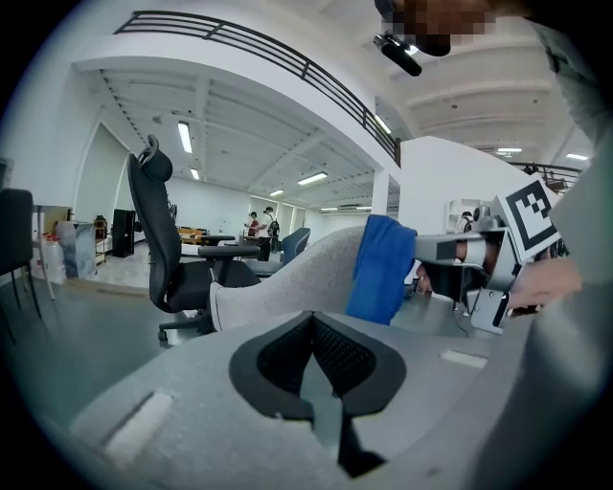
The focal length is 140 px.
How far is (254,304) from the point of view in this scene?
206 millimetres

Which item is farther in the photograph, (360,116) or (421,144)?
(421,144)

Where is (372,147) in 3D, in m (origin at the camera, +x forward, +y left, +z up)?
(2.295, -1.188, 1.783)

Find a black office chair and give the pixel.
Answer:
(158, 239)

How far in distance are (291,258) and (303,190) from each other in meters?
4.428

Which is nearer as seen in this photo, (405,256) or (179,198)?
(405,256)

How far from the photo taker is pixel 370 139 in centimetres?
223.8

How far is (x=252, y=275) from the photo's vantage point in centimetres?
86.6

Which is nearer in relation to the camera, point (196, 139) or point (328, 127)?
point (328, 127)

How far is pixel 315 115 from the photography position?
154.9cm

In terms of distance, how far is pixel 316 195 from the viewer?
535.0 cm

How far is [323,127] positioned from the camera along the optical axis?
1.782m

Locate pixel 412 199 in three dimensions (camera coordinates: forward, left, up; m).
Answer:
(3.020, -2.533, 1.067)

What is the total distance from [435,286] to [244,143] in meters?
3.745

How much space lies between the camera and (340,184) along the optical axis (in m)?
4.353

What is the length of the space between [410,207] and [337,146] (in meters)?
2.229

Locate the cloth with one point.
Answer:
(378, 268)

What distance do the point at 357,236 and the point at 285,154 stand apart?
11.550ft

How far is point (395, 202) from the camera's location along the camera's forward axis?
4.971m
